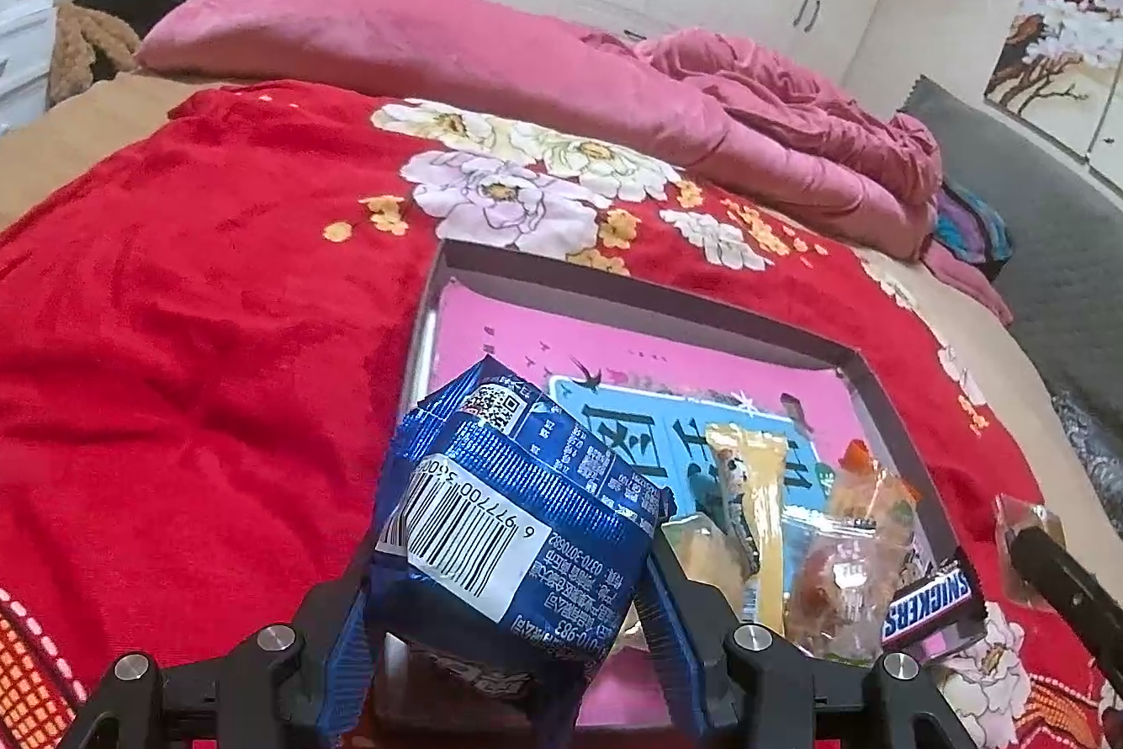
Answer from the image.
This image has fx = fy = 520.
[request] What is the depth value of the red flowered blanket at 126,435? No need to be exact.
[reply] 17 centimeters
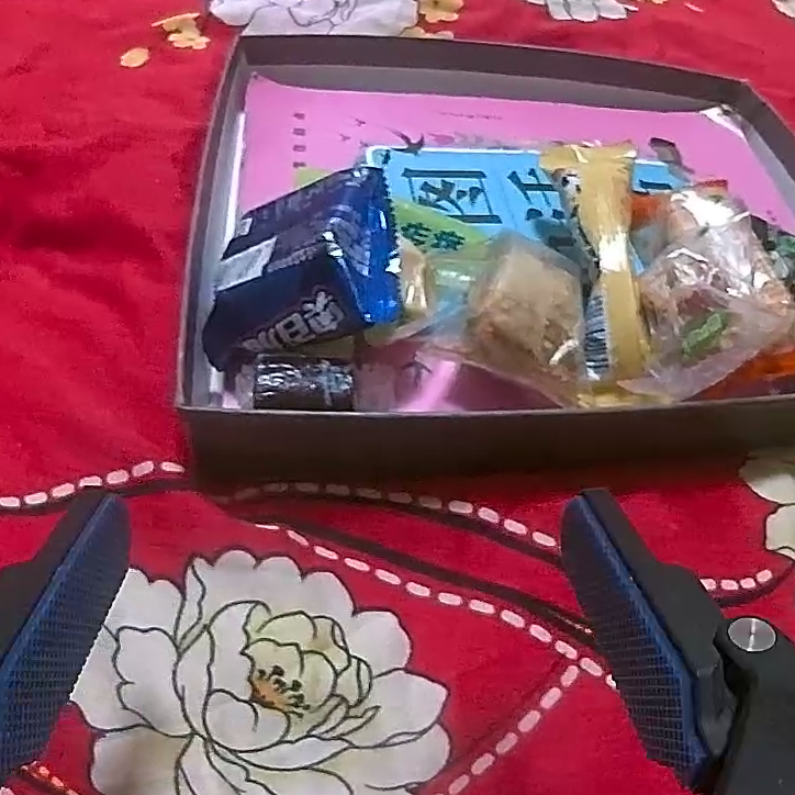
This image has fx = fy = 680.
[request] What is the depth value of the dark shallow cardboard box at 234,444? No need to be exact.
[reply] 18 centimeters
